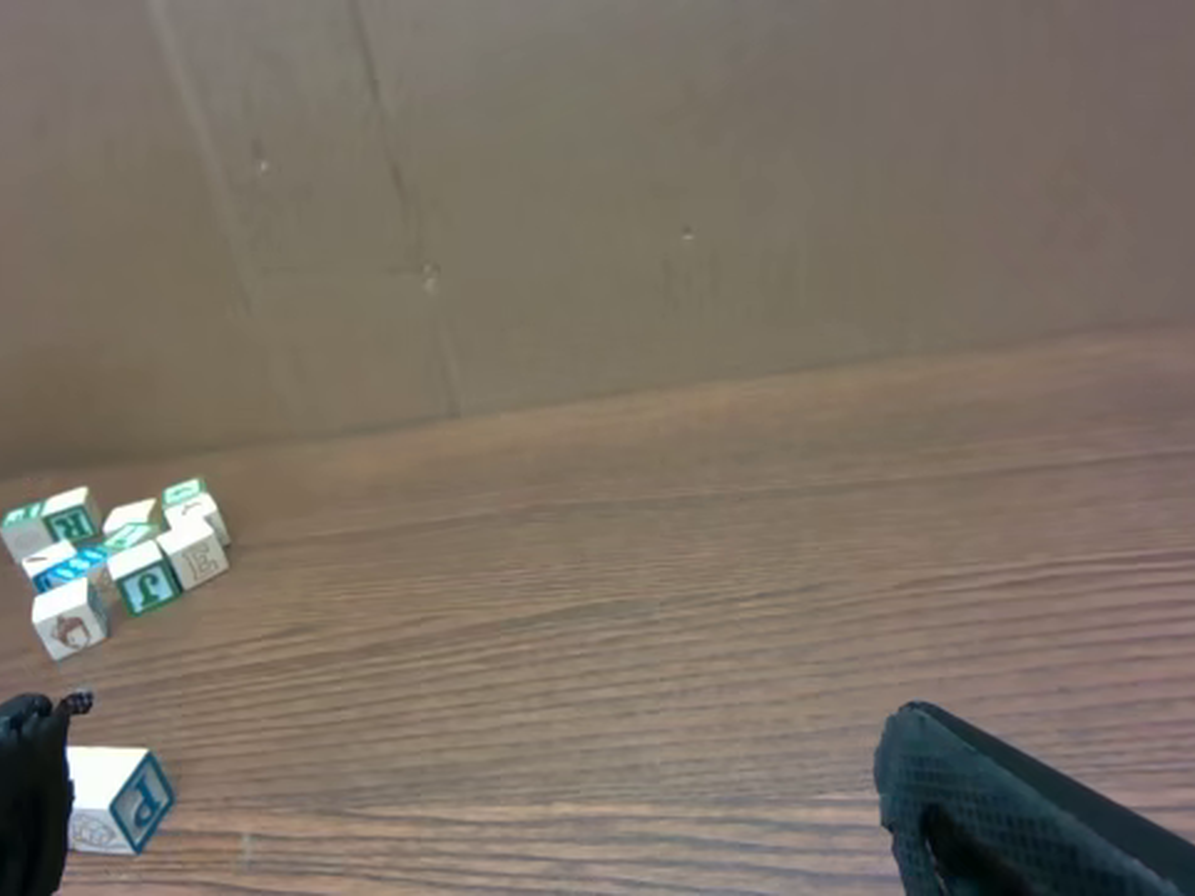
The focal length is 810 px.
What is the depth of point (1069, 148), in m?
0.500
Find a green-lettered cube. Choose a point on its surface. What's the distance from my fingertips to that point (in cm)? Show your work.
Where the fingertips would meet: pixel (491, 741), depth: about 9.5 cm
Green-lettered cube: pixel (138, 568), depth: about 48.0 cm
Forward = object depth - fingertip depth = 48.0 - 9.5 = 38.5 cm
Right of the fingertips: about -21.1 cm
Down from the fingertips: about 3.9 cm
Distance = sqrt(forward^2 + right^2 + down^2) = sqrt(38.5^2 + (-21.1)^2 + 3.9^2) = 44.1 cm
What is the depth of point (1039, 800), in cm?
7.0
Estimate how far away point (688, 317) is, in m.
0.589
